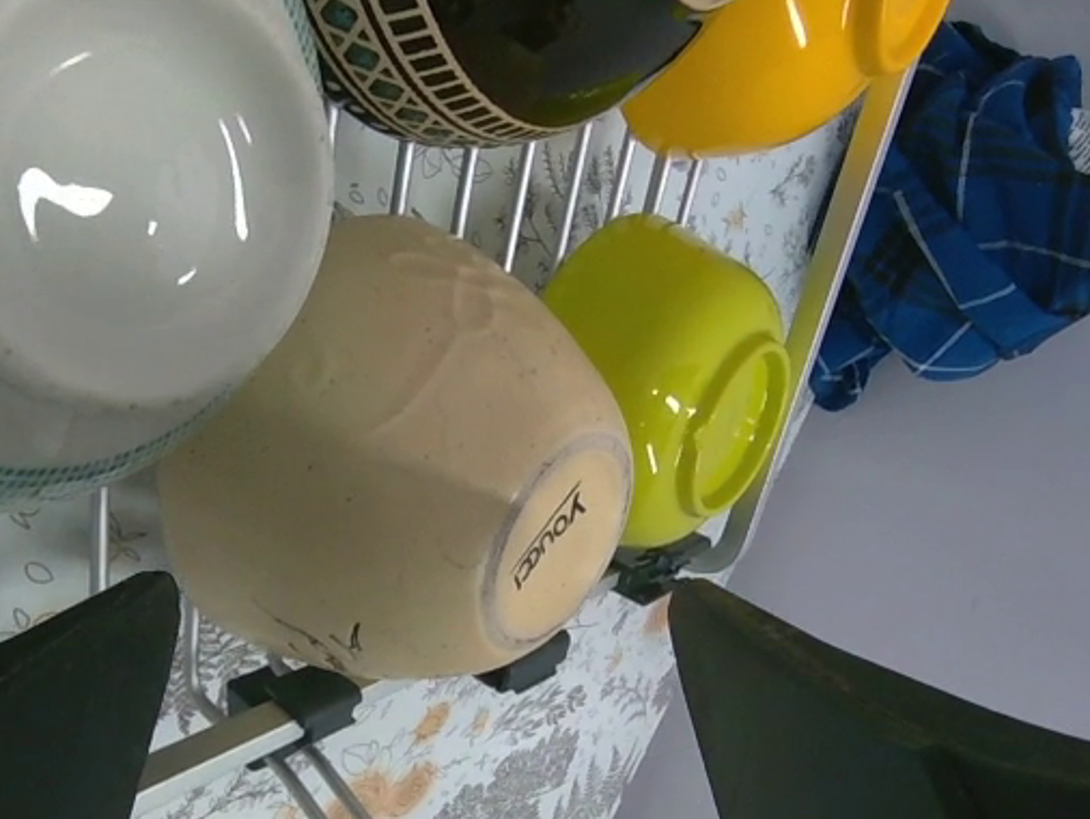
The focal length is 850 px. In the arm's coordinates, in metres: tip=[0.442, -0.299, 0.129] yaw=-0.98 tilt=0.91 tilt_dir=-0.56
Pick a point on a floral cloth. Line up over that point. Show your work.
Floral cloth: pixel (496, 789)
Going straight down, the gripper lands at: (379, 574)
Offset right in the picture ≈ 0.181 m
Offset up in the picture ≈ -0.299 m
Picture right, in the arm's axes = (cos(yaw), sin(yaw)) = (cos(-0.98), sin(-0.98)) = (0.557, -0.830)
Picture up, in the arm's axes = (-sin(yaw), cos(yaw)) = (0.830, 0.557)
Move = offset right · picture right + offset up · picture up = 0.181 · (0.557, -0.830) + (-0.299) · (0.830, 0.557) = (-0.147, -0.317) m
Target = tip + move = (0.442, -0.299) + (-0.147, -0.317) = (0.295, -0.616) m
Length of the move = √((-0.147)² + (-0.317)²) = 0.349 m
Lined up before moving (within 0.02 m)? 0.349 ≥ 0.02, so no
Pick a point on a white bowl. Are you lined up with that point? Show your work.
White bowl: pixel (46, 184)
Going straight down, the gripper lands at: (379, 574)
Offset right in the picture ≈ -0.049 m
Offset up in the picture ≈ 0.076 m
Picture right, in the arm's axes = (cos(yaw), sin(yaw)) = (cos(-0.98), sin(-0.98)) = (0.557, -0.830)
Picture up, in the arm's axes = (-sin(yaw), cos(yaw)) = (0.830, 0.557)
Move = offset right · picture right + offset up · picture up = -0.049 · (0.557, -0.830) + 0.076 · (0.830, 0.557) = (0.036, 0.083) m
Target = tip + move = (0.442, -0.299) + (0.036, 0.083) = (0.478, -0.216) m
Length of the move = √(0.036² + 0.083²) = 0.090 m
Lined up (within 0.02 m)? 0.090 ≥ 0.02, so no
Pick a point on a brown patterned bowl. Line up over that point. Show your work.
Brown patterned bowl: pixel (442, 57)
Going straight down, the gripper lands at: (379, 574)
Offset right in the picture ≈ 0.034 m
Offset up in the picture ≈ 0.082 m
Picture right, in the arm's axes = (cos(yaw), sin(yaw)) = (cos(-0.98), sin(-0.98)) = (0.557, -0.830)
Picture up, in the arm's axes = (-sin(yaw), cos(yaw)) = (0.830, 0.557)
Move = offset right · picture right + offset up · picture up = 0.034 · (0.557, -0.830) + 0.082 · (0.830, 0.557) = (0.087, 0.017) m
Target = tip + move = (0.442, -0.299) + (0.087, 0.017) = (0.529, -0.282) m
Length of the move = √(0.087² + 0.017²) = 0.089 m
Lined up before moving (within 0.02 m)? 0.089 ≥ 0.02, so no
